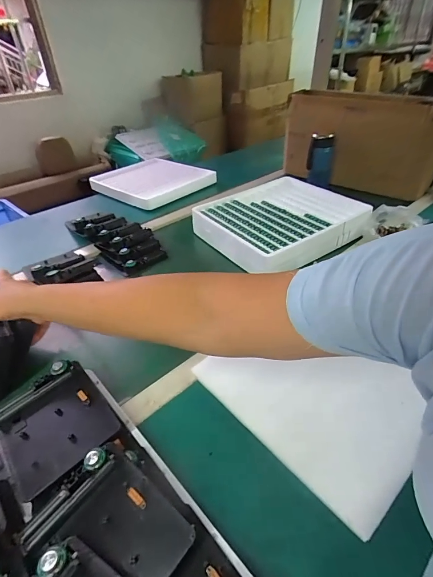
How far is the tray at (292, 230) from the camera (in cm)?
79.1
